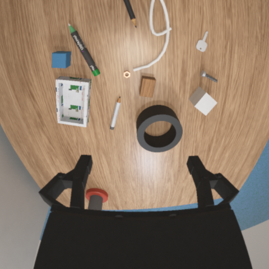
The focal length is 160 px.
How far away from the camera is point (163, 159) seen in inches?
18.59

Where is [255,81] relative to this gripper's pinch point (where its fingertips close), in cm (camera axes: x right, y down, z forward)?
(32.3, -16.5, 17.3)

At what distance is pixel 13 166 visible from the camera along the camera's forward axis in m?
0.469

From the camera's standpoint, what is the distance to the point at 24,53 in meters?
0.266

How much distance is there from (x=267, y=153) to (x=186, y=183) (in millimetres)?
1593

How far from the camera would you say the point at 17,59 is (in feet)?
0.890

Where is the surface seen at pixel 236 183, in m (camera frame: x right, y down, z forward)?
(0.467, 0.222, 0.588)

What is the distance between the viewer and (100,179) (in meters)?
0.525

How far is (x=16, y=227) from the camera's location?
401 mm

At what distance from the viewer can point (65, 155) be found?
17.84 inches

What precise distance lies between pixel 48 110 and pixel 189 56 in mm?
365

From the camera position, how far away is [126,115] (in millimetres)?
379

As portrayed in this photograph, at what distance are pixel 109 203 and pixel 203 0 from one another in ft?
2.468

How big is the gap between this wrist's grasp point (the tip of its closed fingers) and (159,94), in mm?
237

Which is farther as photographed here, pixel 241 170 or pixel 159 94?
pixel 241 170

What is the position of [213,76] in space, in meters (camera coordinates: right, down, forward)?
(0.187, -0.136, 0.320)

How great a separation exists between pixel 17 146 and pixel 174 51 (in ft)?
1.826

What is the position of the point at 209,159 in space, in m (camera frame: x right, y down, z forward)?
(0.253, 0.085, 0.482)

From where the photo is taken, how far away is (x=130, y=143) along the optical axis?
1.410 ft

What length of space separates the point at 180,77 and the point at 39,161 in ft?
1.680

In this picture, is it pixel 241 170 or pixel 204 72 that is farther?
pixel 241 170

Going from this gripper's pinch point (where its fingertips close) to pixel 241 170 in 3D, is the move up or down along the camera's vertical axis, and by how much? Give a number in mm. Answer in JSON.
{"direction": "down", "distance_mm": 121}

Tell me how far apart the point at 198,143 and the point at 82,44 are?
399 mm
